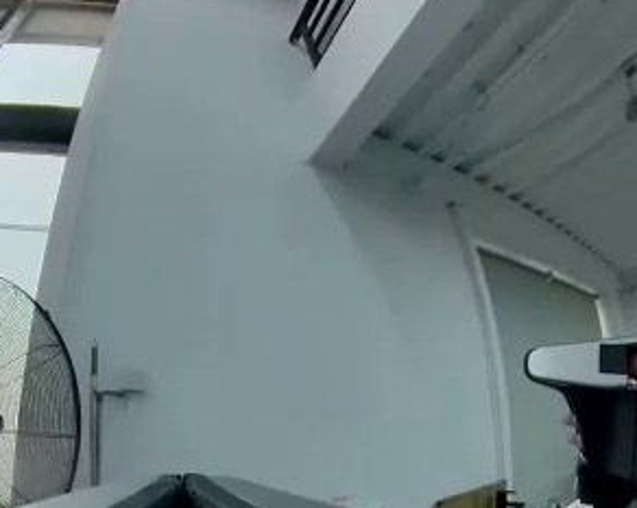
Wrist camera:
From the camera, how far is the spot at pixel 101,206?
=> about 1.131 metres
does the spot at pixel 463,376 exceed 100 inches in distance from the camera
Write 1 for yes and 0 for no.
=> 0
